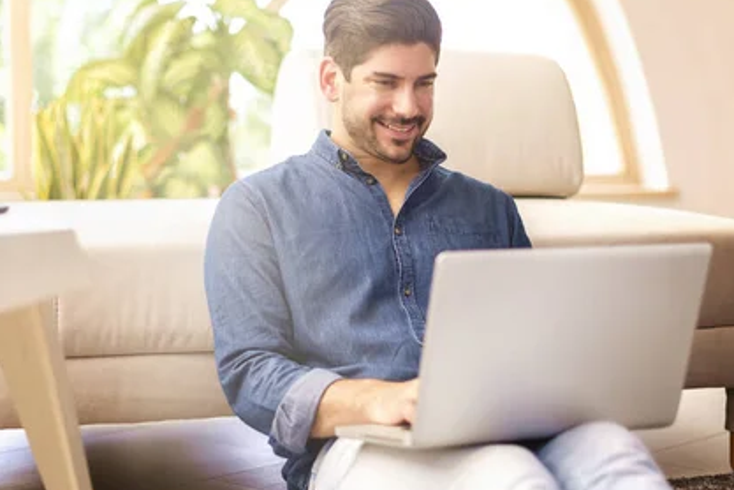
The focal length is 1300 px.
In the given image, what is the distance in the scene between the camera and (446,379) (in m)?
1.34

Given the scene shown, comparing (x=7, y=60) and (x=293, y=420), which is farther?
(x=7, y=60)

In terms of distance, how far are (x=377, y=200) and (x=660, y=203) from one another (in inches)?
156

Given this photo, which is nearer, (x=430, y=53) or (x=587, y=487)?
(x=587, y=487)

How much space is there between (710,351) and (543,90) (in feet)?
3.24

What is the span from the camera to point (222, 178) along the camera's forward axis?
4.77 metres

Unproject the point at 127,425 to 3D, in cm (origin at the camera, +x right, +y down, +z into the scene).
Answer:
(-59, 44, 317)

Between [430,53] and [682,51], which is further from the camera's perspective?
[682,51]

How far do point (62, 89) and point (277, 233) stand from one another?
326cm

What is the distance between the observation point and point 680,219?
2.79 metres

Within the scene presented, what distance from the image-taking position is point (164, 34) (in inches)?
182

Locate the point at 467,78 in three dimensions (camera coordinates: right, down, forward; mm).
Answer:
(249, -413, 3228)

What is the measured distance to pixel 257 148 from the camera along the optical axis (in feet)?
16.9

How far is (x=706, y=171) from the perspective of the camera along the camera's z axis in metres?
5.68

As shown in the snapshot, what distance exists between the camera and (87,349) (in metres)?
2.26

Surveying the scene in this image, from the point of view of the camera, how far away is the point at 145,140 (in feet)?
15.7

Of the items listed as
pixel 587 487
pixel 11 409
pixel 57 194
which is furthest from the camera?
pixel 57 194

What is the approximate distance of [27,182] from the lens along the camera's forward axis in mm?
4777

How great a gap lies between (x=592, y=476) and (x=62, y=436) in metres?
0.66

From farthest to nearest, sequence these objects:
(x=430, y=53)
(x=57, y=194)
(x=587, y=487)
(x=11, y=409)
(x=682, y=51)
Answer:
(x=682, y=51), (x=57, y=194), (x=11, y=409), (x=430, y=53), (x=587, y=487)

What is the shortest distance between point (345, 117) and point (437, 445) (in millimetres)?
599

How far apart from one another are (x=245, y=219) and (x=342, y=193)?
0.16 metres

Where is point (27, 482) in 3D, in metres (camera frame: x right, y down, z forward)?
(-0.66, 0.46, 2.50)
